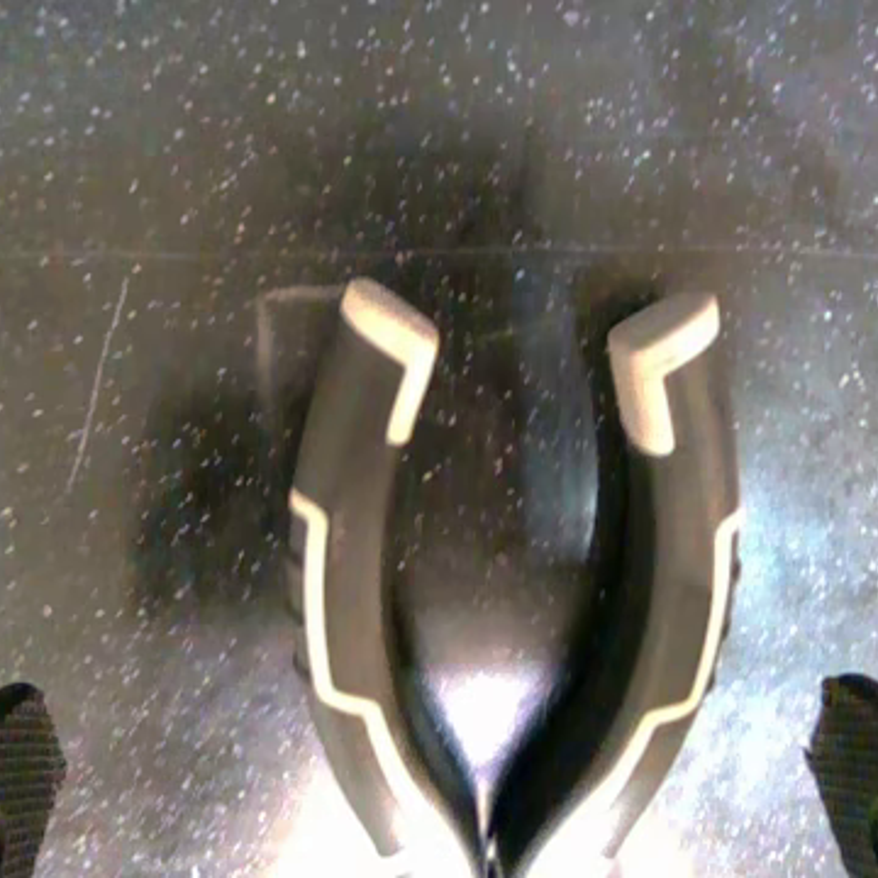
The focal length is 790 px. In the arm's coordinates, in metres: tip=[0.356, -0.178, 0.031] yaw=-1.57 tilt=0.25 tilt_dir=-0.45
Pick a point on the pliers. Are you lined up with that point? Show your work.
Pliers: pixel (584, 779)
Going straight down, the gripper lands at: (416, 692)
Error right in the picture: about 0.023 m
Error up in the picture: about -0.013 m
Picture right, in the arm's axes = (cos(yaw), sin(yaw)) = (cos(-1.57), sin(-1.57)) = (0.001, -1.000)
Picture up, in the arm's axes = (-sin(yaw), cos(yaw)) = (1.000, 0.001)
Move = error right * picture right + error up * picture up = 0.023 * (0.001, -1.000) + (-0.013) * (1.000, 0.001) = (-0.013, -0.023) m
New position = tip + move = (0.356, -0.178) + (-0.013, -0.023) = (0.343, -0.201) m
Distance to move = sqrt((-0.013)^2 + (-0.023)^2) = 0.026 m
Lined up (within 0.02 m)? 0.026 >= 0.02, so no
